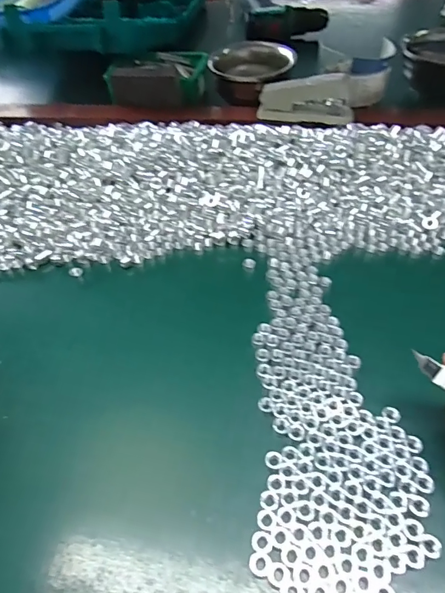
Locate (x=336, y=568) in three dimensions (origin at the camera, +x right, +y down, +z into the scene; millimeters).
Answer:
(69, 165, 262)

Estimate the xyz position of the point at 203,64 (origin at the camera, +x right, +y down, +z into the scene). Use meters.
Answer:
(-0.029, -0.356, 0.663)

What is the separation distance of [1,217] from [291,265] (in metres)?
0.33

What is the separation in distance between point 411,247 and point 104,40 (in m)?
0.56

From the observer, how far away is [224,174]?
495 millimetres

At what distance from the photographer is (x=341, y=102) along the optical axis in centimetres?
58.7

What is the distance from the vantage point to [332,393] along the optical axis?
0.34 metres

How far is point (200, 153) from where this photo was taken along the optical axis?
49.9 centimetres

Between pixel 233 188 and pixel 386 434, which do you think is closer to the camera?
pixel 386 434

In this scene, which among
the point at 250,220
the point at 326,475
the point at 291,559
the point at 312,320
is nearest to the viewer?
the point at 291,559

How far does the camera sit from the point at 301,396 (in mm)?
341

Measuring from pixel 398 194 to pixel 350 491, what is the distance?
32.6 cm

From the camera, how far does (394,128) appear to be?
51.6cm

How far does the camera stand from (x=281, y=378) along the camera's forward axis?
35.2cm

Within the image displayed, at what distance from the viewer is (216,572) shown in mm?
270

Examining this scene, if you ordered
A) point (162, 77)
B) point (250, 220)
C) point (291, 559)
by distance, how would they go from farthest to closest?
point (162, 77)
point (250, 220)
point (291, 559)

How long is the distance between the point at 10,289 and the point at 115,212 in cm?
14.0

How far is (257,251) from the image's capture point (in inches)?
18.08

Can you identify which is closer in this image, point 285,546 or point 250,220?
point 285,546

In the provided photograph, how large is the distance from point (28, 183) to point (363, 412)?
43.6cm

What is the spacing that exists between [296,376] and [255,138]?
29.4cm

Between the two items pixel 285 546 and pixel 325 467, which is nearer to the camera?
pixel 285 546

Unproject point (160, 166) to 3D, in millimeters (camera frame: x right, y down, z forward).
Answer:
(-72, -151, 503)
